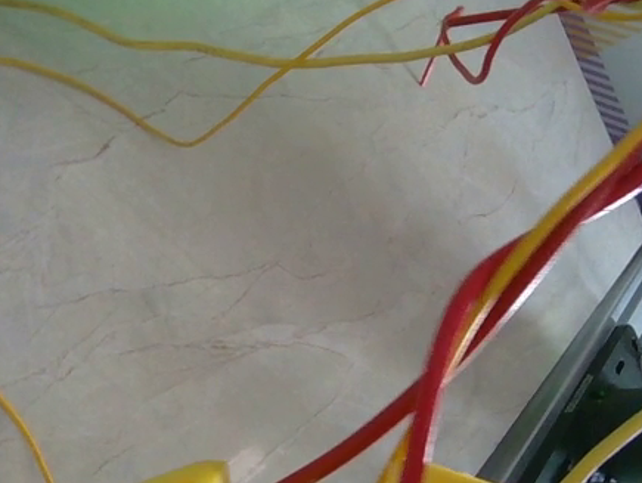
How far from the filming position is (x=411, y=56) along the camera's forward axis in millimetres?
362

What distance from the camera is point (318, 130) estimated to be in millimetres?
302

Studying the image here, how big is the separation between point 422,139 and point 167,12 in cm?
16.7

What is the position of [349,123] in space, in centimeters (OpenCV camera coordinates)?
(1.5, -6.4, 31.8)

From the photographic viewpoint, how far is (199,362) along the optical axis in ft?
0.756

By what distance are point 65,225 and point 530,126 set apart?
0.352m

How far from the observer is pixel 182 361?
8.89 inches

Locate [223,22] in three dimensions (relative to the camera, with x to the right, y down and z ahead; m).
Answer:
(-0.046, -0.104, 0.279)

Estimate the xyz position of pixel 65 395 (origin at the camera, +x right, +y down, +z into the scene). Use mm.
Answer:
(-89, 53, 196)

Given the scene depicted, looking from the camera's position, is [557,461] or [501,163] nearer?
[557,461]

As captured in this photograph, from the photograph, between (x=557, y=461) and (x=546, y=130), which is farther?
(x=546, y=130)

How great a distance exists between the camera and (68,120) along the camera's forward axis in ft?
0.721

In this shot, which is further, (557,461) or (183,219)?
(557,461)

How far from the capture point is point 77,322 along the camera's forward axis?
204 millimetres

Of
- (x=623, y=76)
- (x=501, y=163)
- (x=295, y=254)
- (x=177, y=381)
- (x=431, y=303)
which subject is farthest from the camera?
(x=623, y=76)

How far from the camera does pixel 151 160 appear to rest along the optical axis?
238 millimetres

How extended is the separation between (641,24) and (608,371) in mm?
343

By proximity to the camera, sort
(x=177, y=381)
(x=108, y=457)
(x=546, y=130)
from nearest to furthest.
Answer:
(x=108, y=457), (x=177, y=381), (x=546, y=130)

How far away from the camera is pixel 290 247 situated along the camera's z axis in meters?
0.273

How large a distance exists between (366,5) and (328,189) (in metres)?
0.129

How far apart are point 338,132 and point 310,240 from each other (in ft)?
0.216

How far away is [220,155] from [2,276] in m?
0.106

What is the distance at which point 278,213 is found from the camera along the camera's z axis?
0.273 meters
